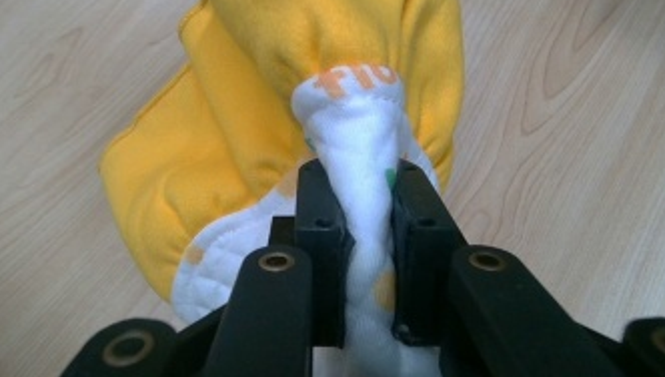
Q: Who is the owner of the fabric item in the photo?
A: The photo cannot show that.
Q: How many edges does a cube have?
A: Twelve edges.
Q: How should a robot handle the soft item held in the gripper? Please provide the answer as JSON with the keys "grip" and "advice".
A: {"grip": "gentle but firm", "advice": "Keep the material pinched between both jaws and lift slowly so that it does not slip or snag."}
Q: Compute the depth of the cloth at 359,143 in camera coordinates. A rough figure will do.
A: Estimated at 9 cm.
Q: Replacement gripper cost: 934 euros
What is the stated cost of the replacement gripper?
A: The replacement gripper costs 934 euros.
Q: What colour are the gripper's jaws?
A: Black.
